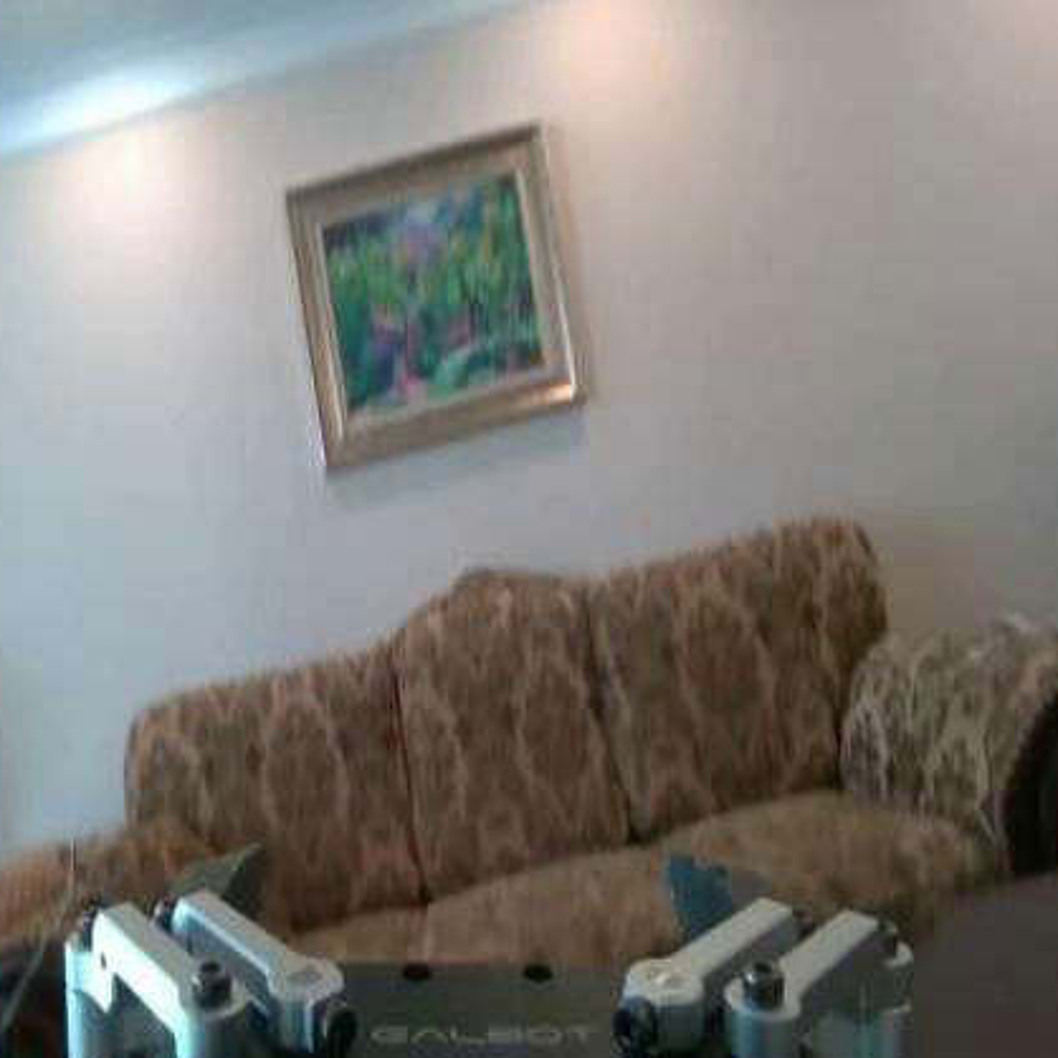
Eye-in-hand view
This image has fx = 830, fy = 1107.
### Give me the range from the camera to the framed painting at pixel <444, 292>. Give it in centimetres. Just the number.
250.3

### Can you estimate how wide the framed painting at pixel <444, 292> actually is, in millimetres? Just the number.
793

